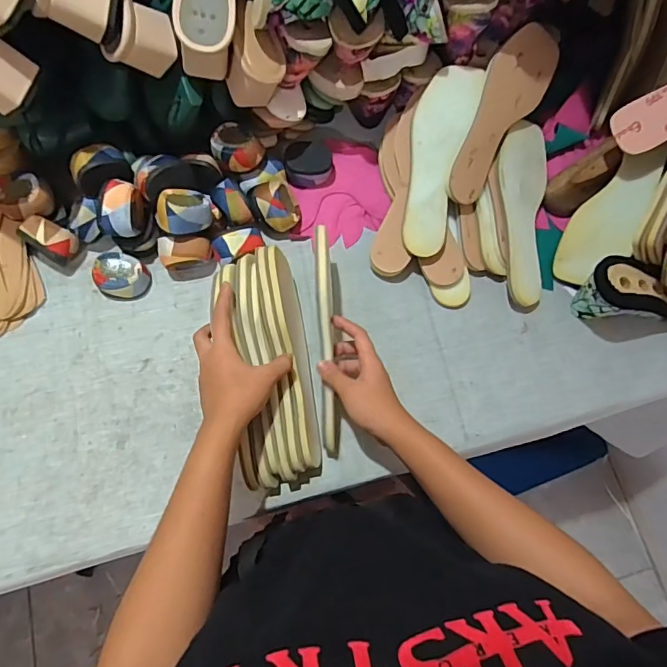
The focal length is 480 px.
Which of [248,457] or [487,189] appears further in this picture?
[487,189]

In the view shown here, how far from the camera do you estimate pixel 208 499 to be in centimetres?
38.3

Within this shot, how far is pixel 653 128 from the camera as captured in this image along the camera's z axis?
520 millimetres

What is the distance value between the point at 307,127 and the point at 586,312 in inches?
17.09

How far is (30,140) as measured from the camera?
1.691 feet

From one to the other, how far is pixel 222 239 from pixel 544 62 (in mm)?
451

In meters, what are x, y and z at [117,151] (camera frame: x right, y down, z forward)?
(-0.256, -0.216, 0.568)

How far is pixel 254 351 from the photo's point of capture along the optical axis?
1.651 feet

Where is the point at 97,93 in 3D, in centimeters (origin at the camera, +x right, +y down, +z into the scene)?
(-25.7, -26.1, 52.1)

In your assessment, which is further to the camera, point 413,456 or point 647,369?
point 647,369

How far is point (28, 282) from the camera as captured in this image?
23.10 inches

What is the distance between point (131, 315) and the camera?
0.585 meters

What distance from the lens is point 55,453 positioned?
0.535 m

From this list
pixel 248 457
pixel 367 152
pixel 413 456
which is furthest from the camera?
pixel 367 152

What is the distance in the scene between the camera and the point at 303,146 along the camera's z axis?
2.055ft

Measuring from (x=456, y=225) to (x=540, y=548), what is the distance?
38.3cm

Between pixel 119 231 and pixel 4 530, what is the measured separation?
34.3 centimetres

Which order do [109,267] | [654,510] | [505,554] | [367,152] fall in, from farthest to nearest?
[654,510] → [367,152] → [109,267] → [505,554]

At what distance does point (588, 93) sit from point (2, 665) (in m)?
1.636

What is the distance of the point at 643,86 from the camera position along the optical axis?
61.5 centimetres

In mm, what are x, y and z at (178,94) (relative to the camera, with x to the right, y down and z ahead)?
(-170, -261, 524)

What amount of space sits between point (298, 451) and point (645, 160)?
0.519 metres
